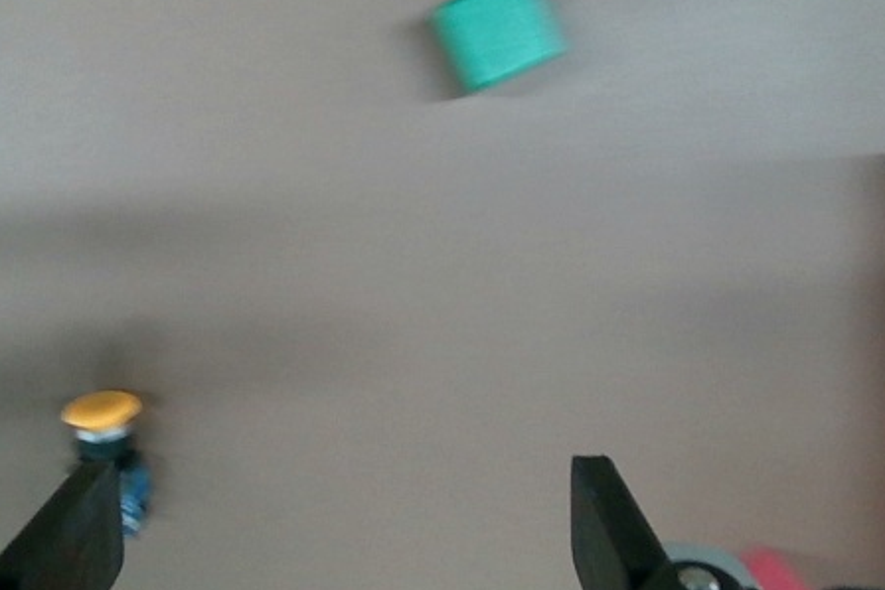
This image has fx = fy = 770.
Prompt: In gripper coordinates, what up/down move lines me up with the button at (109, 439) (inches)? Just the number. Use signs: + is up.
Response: -4.4

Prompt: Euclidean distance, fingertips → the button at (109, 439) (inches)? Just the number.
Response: 12.8

